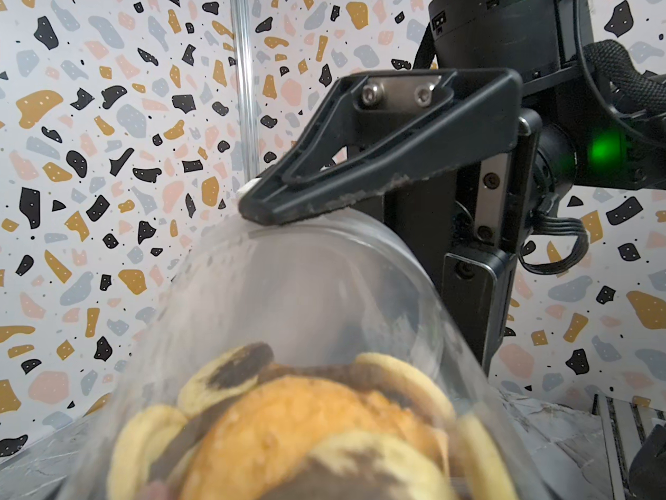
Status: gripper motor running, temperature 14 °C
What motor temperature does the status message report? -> 14 °C
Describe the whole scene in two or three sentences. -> A clear container holding yellow and brown cookie-like pieces and a larger orange-brown baked item fills the lower middle of the view. A black mechanical gripper reaches in from the upper right, with a green light glowing beside it. Behind them are white walls with a terrazzo pattern of black, mustard, pink and grey chips.
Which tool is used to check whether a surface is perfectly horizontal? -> A spirit level is used to check whether a surface is horizontal.
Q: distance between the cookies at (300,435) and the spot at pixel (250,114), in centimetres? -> 87.5 cm
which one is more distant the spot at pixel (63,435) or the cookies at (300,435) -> the spot at pixel (63,435)
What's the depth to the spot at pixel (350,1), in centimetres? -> 70.3 cm
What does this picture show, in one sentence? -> It shows a black robotic gripper at a clear container of baked treats, in front of a terrazzo-patterned wall.
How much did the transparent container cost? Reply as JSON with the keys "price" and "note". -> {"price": null, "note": "The price can't be told from the photo."}
